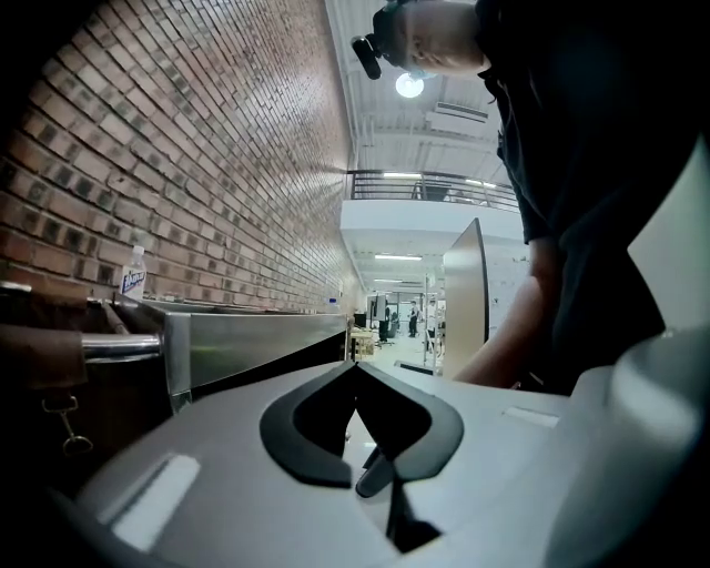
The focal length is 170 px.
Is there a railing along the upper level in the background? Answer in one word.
Yes
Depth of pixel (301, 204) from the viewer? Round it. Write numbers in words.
one hundred thirty-six centimetres
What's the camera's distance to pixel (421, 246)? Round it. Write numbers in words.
three hundred fifty-six centimetres
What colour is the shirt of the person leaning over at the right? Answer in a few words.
Black
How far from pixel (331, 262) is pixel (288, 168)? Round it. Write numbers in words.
one hundred fifty-one centimetres
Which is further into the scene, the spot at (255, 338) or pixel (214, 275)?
pixel (214, 275)
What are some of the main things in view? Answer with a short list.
Person, brick wall, bottle, metal sink or basin, gripper, ceiling lights
